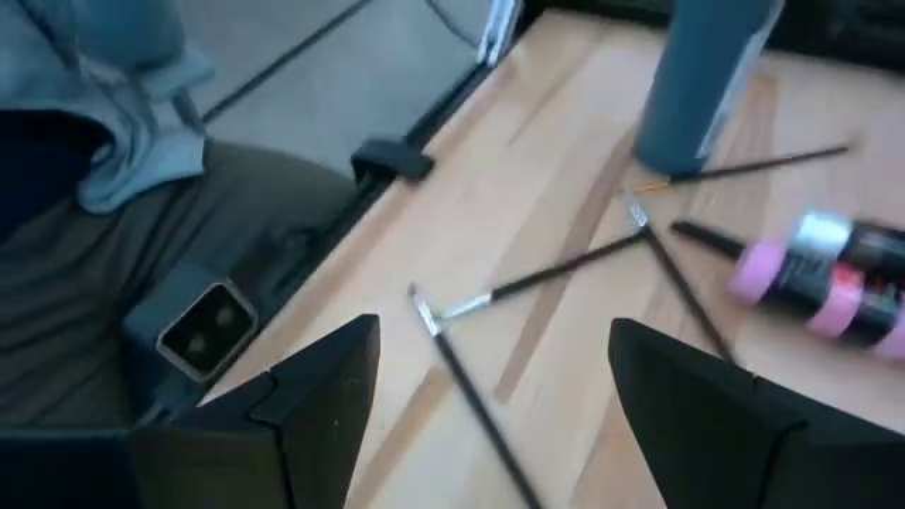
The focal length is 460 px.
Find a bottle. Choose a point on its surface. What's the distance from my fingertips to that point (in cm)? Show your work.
Where the fingertips would meet: at (496, 334), depth ≈ 10.9 cm
Bottle: at (721, 28), depth ≈ 23.0 cm
Forward = object depth - fingertip depth = 23.0 - 10.9 = 12.1 cm
Right of the fingertips ≈ 12.5 cm
Down from the fingertips ≈ -13.3 cm
Distance = √(forward² + right² + down²) = √(12.1² + 12.5² + (-13.3)²) = 21.9 cm
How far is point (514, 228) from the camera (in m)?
0.294
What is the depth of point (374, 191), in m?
0.324
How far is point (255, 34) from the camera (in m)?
2.151
